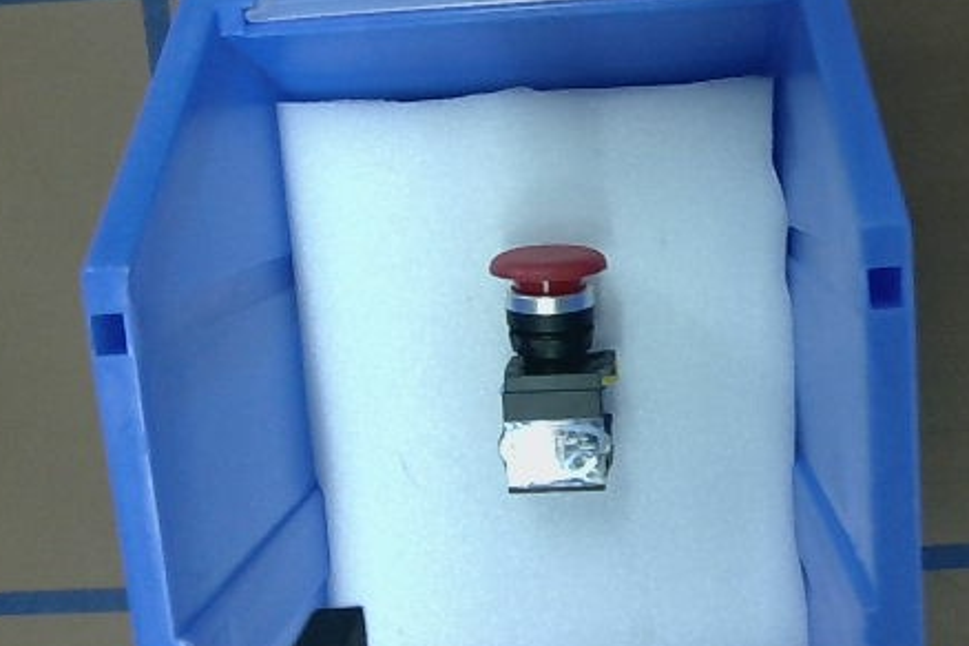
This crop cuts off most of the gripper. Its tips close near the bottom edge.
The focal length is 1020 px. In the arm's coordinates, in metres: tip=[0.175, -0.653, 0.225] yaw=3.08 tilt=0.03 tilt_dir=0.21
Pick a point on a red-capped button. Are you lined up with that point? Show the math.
Red-capped button: at (547, 266)
Going straight down, the gripper lands at: (663, 362)
Offset right in the image: about -0.037 m
Offset up in the image: about 0.036 m
Image right, in the arm's axes = (cos(yaw), sin(yaw)) = (cos(3.08), sin(3.08)) = (-0.998, 0.062)
Image up, in the arm's axes = (-sin(yaw), cos(yaw)) = (-0.062, -0.998)
Move = offset right * image right + offset up * image up = -0.037 * (-0.998, 0.062) + 0.036 * (-0.062, -0.998) = (0.035, -0.038) m
Target = tip + move = (0.175, -0.653) + (0.035, -0.038) = (0.210, -0.691) m
Length of the move = sqrt(0.035^2 + (-0.038)^2) = 0.052 m
Lined up (within 0.02 m)? 0.052 >= 0.02, so no
